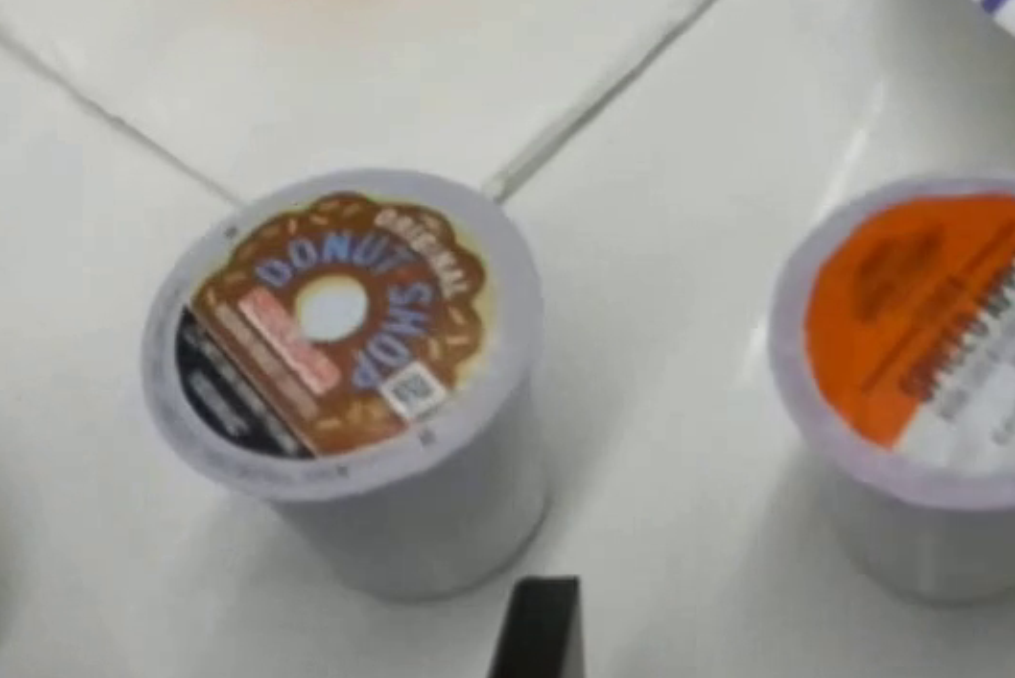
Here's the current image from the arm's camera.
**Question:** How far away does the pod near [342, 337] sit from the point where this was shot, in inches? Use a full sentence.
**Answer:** The pod near [342, 337] has a depth from the camera of 7.2 in.

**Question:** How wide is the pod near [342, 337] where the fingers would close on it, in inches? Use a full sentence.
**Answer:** In reality, the pod near [342, 337] is 2.0 in wide.

